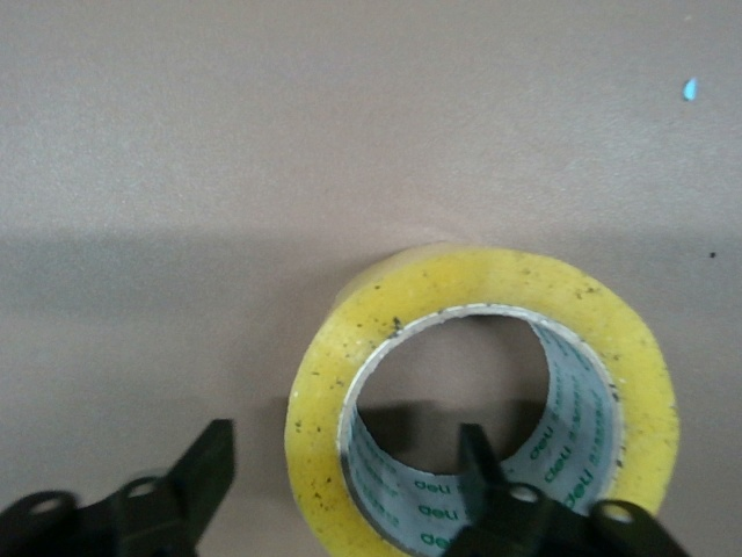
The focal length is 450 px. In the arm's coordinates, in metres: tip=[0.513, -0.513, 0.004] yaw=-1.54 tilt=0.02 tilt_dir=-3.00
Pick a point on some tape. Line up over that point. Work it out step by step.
Tape: pixel (487, 279)
Where the gripper would land: (346, 453)
Offset right in the image ≈ 0.041 m
Offset up in the image ≈ 0.067 m
Image right, in the arm's axes = (cos(yaw), sin(yaw)) = (cos(-1.54), sin(-1.54)) = (0.031, -1.000)
Image up, in the arm's axes = (-sin(yaw), cos(yaw)) = (1.000, 0.031)
Move = offset right * image right + offset up * image up = 0.041 * (0.031, -1.000) + 0.067 * (1.000, 0.031) = (0.068, -0.039) m
Target = tip + move = (0.513, -0.513) + (0.068, -0.039) = (0.581, -0.552) m
Distance to move = sqrt(0.068^2 + (-0.039)^2) = 0.078 m
Already lined up (within 0.02 m)? 0.078 >= 0.02, so no
